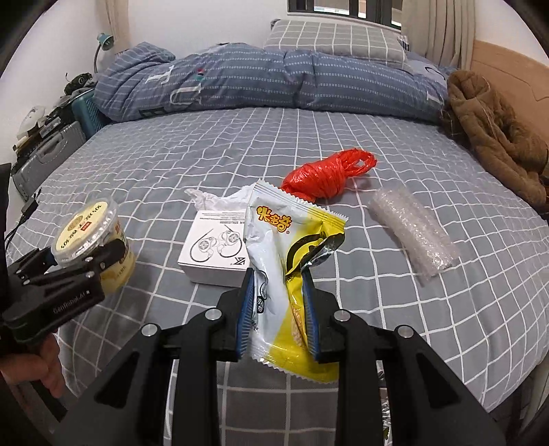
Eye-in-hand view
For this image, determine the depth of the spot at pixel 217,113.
64.7 centimeters or so.
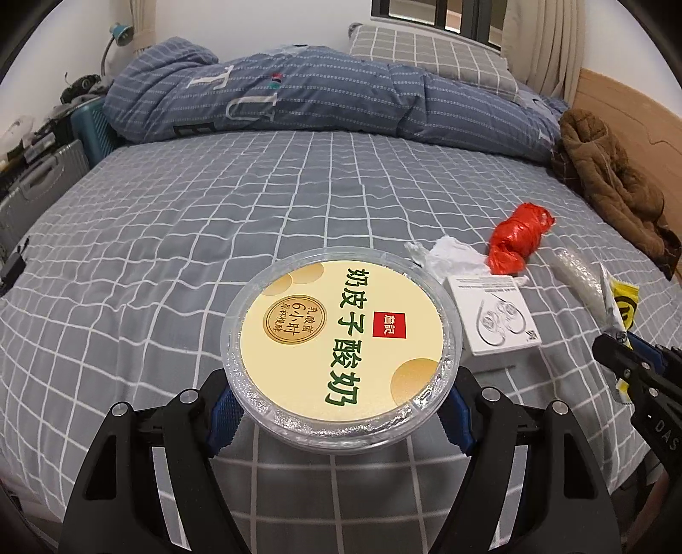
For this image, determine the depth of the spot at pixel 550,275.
26.5 centimeters or so.
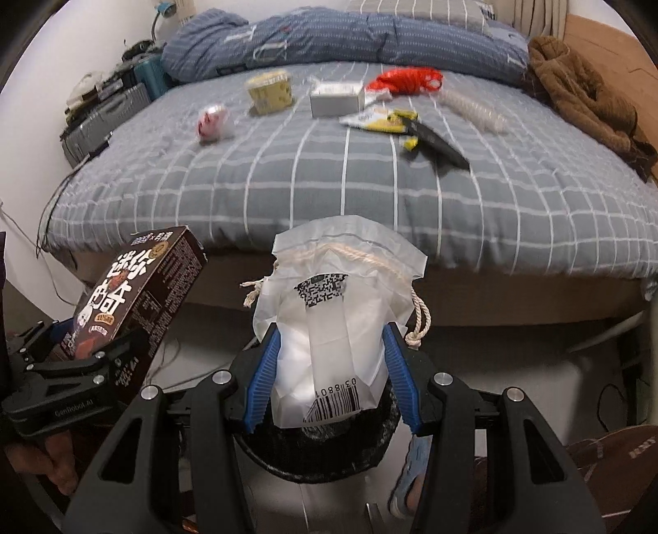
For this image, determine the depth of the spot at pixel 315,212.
23.2 centimeters or so.
